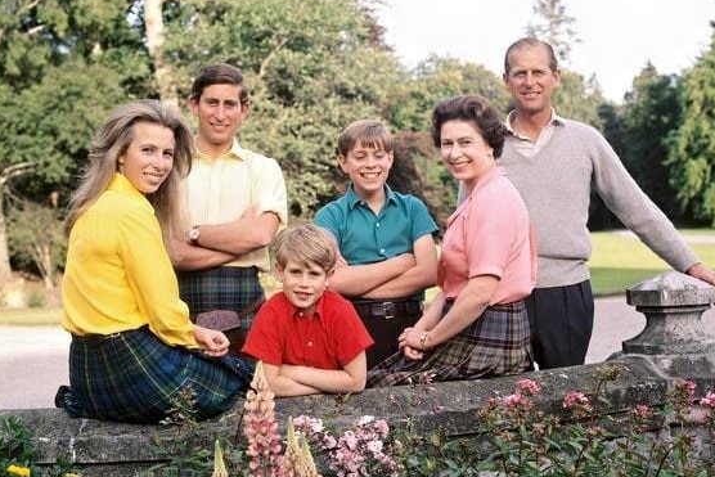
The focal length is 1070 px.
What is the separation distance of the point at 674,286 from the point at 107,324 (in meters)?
1.99

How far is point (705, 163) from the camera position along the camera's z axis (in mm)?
53127

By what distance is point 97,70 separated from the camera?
88.8 feet

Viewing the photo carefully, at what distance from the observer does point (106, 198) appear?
3.27 m

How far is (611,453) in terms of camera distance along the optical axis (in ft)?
9.87

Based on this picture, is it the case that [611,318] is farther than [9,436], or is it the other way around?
[611,318]

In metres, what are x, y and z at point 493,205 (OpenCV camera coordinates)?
(0.45, -0.11, 3.50)

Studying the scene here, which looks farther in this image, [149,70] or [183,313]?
[149,70]

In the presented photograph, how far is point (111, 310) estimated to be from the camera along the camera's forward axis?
3222 millimetres

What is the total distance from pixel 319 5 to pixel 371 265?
23.9 meters

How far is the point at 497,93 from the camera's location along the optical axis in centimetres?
6091

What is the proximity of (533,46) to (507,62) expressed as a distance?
11cm

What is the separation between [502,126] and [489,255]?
483 mm

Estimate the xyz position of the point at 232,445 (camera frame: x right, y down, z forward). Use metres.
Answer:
(-0.36, 0.60, 3.10)

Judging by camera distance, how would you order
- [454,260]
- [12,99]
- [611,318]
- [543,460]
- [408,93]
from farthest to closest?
[408,93]
[12,99]
[611,318]
[454,260]
[543,460]

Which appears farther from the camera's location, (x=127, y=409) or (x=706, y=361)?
(x=706, y=361)

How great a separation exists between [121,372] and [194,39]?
24.5 metres

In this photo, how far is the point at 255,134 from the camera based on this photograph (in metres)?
26.6

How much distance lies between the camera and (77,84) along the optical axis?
2629cm

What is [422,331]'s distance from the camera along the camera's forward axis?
3.63 meters

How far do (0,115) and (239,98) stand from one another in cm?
2395

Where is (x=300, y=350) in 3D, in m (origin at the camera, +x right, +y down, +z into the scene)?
(-0.18, 0.36, 3.45)

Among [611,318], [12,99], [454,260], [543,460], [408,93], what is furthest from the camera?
[408,93]
